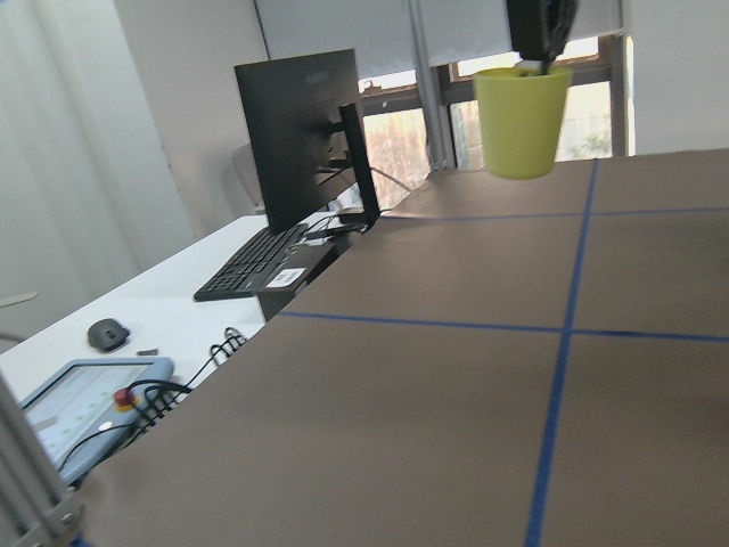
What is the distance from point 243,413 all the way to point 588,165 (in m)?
0.713

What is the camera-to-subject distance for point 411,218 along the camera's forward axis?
888 mm

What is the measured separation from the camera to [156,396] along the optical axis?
0.681 metres

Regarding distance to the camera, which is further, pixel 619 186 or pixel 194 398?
pixel 619 186

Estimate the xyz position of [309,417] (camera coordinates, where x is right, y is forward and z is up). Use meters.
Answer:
(-0.053, 0.510, -0.137)

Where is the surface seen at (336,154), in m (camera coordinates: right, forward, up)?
(-0.053, 0.991, 0.227)

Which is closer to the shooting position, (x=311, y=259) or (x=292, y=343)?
(x=292, y=343)

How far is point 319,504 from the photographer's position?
0.419 metres

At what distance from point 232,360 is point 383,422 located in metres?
0.227

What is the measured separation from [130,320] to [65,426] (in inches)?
10.93

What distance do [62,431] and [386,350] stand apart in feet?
1.525

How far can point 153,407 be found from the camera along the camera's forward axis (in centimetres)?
66.6

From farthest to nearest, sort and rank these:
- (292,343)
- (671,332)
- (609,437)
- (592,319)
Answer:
1. (292,343)
2. (592,319)
3. (671,332)
4. (609,437)

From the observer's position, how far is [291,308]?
70.8 centimetres

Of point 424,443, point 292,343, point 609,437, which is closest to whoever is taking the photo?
point 609,437

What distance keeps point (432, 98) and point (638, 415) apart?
3.261 feet

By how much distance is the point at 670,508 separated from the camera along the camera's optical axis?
35.4 cm

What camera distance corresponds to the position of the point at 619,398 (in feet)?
1.472

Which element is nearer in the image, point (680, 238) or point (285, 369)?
point (285, 369)

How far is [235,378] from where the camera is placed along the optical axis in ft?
1.948

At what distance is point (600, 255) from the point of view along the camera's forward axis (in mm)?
653

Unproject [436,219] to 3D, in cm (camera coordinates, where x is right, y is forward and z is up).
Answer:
(11.7, 86.0, 9.2)

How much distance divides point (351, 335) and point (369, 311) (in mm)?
49
